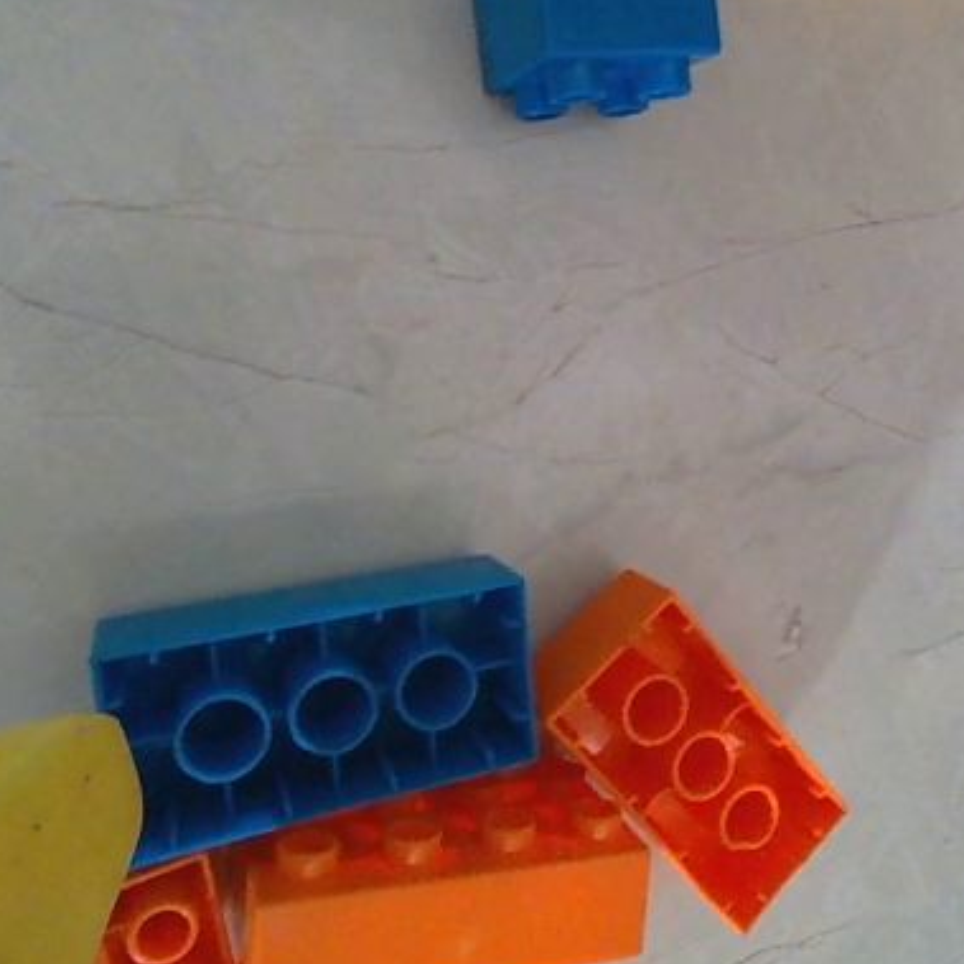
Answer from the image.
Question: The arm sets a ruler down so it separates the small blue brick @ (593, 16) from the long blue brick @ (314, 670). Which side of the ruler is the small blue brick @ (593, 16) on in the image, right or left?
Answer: right

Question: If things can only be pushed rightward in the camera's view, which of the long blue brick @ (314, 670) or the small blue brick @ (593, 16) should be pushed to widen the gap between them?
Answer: the small blue brick

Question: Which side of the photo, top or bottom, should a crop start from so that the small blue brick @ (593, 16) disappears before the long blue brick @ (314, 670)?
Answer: top

